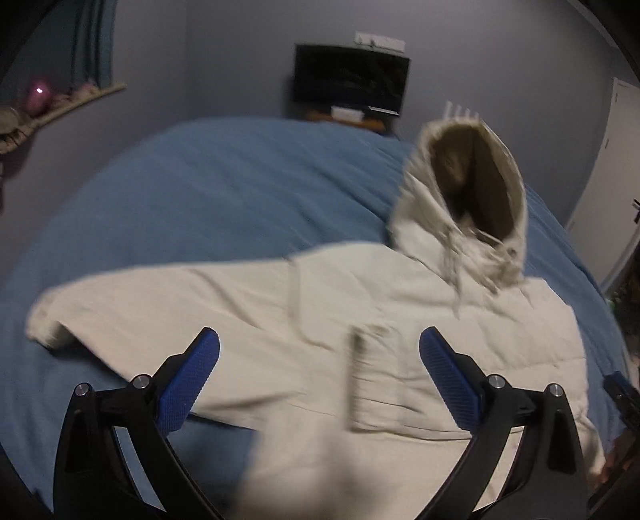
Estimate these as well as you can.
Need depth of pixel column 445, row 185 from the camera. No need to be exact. 411 millimetres
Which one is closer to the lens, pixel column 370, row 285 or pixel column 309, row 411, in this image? pixel column 309, row 411
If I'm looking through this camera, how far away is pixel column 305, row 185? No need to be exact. 501 millimetres
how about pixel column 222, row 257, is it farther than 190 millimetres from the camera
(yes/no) yes
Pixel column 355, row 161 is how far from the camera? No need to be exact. 614 millimetres
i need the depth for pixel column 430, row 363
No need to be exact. 93 millimetres
